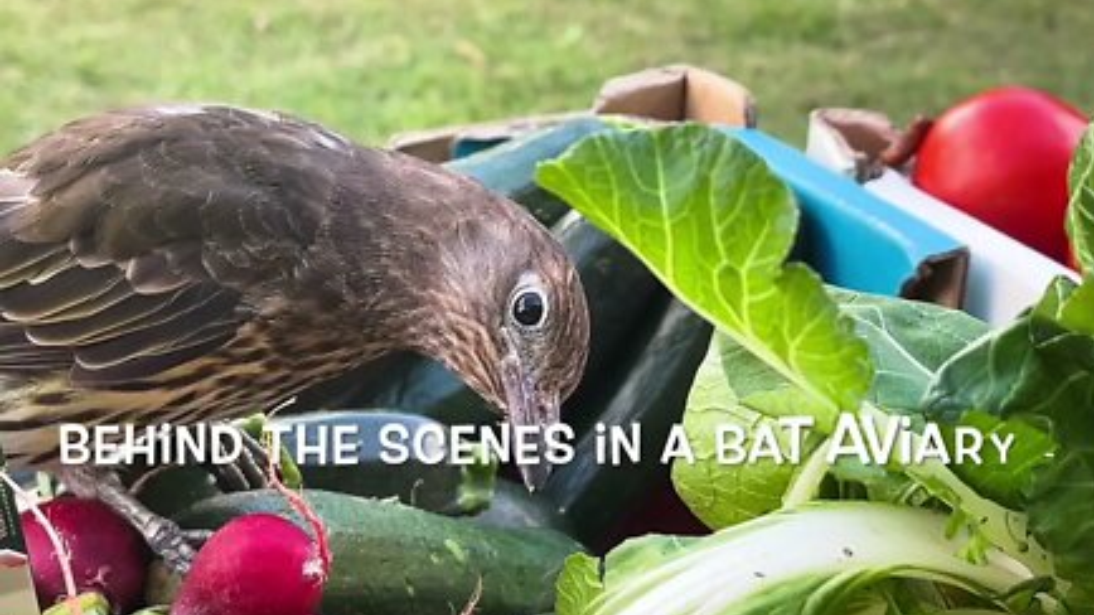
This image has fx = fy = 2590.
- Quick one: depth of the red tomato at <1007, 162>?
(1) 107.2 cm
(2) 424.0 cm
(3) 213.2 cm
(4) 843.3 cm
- 1
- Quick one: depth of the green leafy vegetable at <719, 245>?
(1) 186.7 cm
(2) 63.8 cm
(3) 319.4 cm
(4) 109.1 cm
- 2
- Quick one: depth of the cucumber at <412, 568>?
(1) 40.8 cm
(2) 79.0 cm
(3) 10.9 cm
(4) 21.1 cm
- 2
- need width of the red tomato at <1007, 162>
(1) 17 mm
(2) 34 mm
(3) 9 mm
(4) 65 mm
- 4
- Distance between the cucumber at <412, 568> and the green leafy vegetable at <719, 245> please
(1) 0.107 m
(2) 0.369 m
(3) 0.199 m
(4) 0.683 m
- 3
